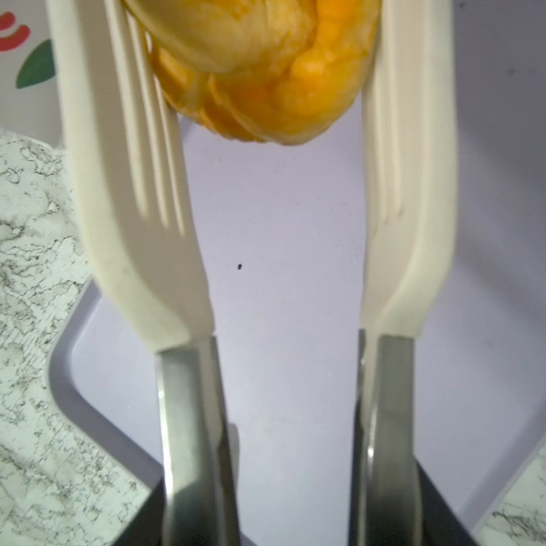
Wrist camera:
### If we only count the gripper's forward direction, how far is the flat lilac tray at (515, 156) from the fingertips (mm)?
135

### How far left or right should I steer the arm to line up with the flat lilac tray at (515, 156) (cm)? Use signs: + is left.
-12.1

